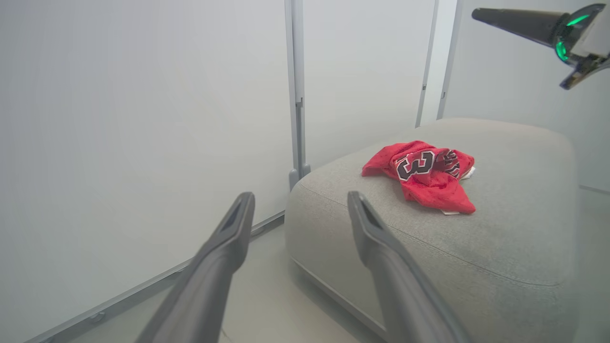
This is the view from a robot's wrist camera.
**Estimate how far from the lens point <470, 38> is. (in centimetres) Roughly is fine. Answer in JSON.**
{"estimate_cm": 112}

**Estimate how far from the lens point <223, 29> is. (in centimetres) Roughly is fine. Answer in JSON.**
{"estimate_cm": 59}

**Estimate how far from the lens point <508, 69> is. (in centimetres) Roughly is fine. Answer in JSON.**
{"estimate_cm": 101}

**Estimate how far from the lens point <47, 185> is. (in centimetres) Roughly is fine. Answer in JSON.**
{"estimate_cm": 43}

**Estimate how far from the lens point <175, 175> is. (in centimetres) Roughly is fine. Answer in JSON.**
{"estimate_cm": 60}

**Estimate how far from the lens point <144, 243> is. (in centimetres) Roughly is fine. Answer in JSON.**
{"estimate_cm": 60}

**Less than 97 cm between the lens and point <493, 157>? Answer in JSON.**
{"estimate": true}

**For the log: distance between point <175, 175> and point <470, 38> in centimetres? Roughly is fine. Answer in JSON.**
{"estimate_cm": 143}

